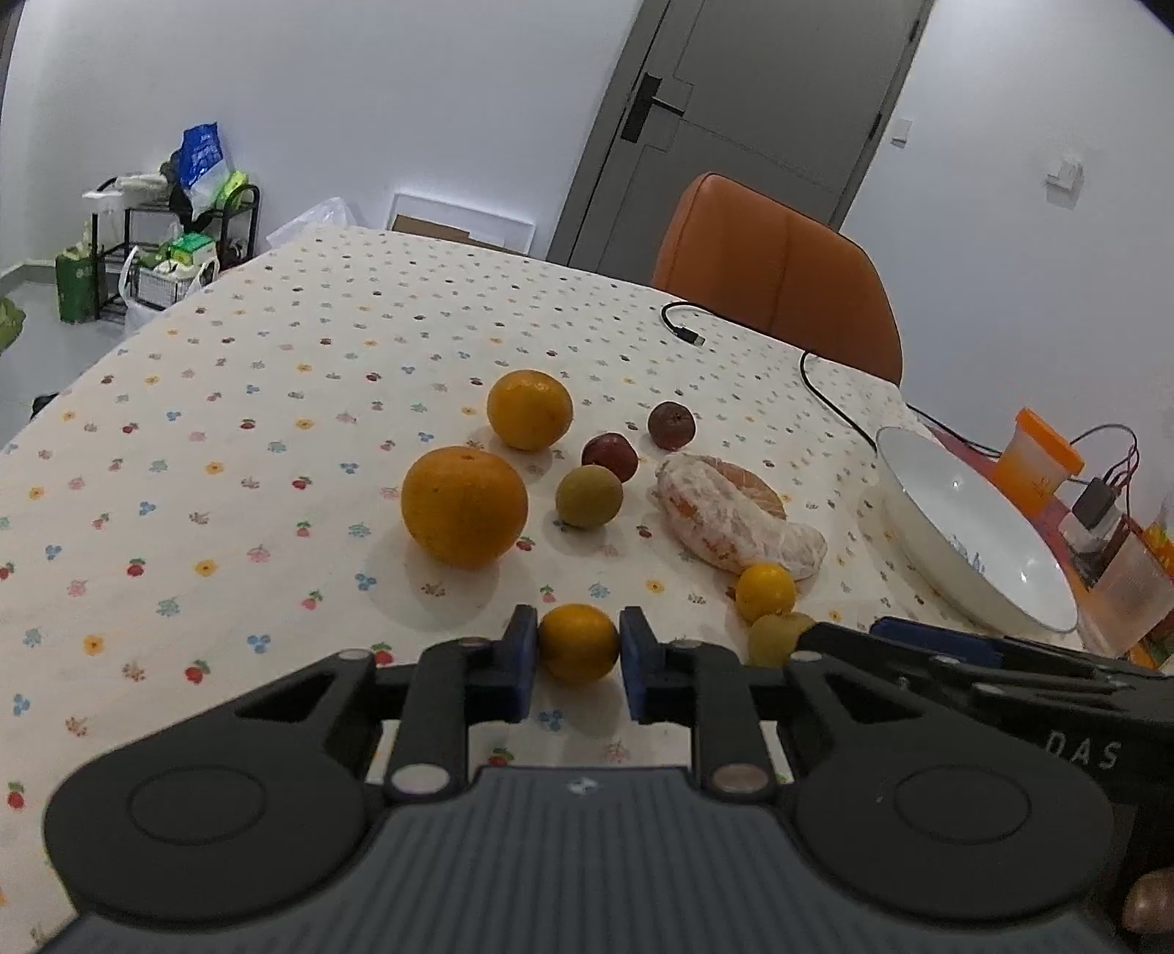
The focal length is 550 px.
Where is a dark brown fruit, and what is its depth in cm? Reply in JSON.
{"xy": [609, 452], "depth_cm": 24.0}
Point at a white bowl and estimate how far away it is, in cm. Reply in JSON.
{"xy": [963, 534], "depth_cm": 35.0}
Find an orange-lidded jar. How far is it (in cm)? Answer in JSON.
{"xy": [1037, 461], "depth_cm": 42.9}
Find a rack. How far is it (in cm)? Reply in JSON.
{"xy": [234, 207], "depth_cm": 126.3}
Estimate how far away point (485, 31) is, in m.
1.151
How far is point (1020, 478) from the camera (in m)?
0.450
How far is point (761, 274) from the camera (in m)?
0.680
